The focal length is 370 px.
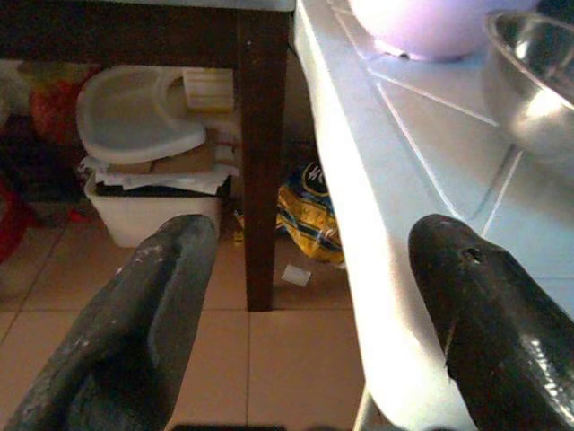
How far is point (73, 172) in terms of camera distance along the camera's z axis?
103.0 centimetres

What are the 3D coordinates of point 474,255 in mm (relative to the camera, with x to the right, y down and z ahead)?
(38, 8, 75)

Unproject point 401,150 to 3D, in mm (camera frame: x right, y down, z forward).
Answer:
(56, -33, 188)

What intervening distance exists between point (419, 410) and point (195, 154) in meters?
0.839

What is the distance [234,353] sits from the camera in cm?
81.8

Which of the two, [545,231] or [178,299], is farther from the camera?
[545,231]

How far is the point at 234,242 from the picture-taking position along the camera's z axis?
1014mm

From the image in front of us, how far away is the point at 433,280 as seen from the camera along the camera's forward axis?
8.6 centimetres

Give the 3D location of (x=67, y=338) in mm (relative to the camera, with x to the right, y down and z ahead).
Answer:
(-37, 21, 60)

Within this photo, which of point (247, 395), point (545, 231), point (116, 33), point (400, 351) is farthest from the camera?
point (247, 395)

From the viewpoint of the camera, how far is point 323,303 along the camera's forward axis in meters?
0.913

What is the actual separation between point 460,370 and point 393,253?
0.203ft

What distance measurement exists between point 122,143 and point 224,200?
27.4 centimetres

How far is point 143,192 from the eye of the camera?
0.844 meters

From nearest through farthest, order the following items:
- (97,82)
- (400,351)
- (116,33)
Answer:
(400,351) → (116,33) → (97,82)

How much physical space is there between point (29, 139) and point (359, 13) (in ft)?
3.289

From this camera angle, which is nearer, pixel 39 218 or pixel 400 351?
pixel 400 351

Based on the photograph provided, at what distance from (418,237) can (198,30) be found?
1.408ft

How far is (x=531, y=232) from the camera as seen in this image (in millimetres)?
143

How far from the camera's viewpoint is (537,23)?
0.691 feet

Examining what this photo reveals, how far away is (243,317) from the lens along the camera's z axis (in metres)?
0.873

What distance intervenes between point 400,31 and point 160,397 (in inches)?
11.13
